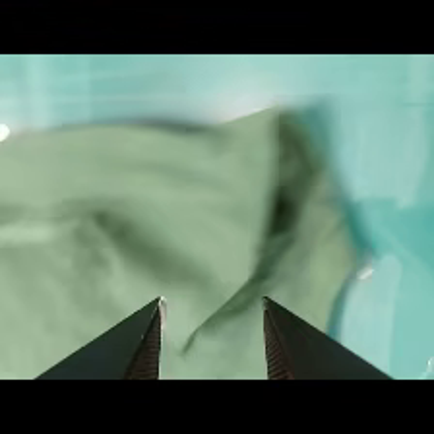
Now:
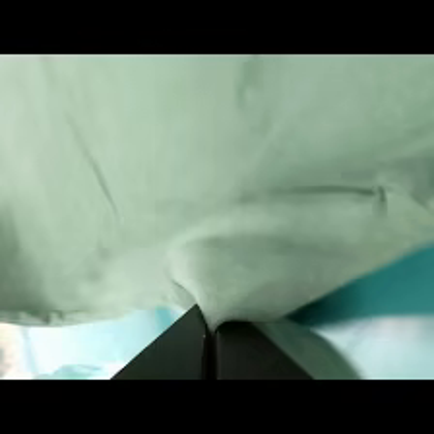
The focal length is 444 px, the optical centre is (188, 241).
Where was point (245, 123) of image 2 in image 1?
out of view
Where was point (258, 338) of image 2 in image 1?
on the gripper
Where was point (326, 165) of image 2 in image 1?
out of view
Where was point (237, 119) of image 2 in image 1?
out of view
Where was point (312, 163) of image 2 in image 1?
out of view
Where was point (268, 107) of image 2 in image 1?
out of view
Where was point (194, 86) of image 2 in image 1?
out of view
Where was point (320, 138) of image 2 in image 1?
out of view
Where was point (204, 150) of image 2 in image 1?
out of view
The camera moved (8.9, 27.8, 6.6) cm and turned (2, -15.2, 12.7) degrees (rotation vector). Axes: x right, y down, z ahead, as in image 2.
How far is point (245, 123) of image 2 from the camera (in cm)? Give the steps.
In image 1: out of view, so can't triangulate
Estimated depth: about 21.9 cm
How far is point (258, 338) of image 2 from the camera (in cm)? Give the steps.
In image 1: it moves with the camera, so can't triangulate
Estimated depth: about 13.1 cm
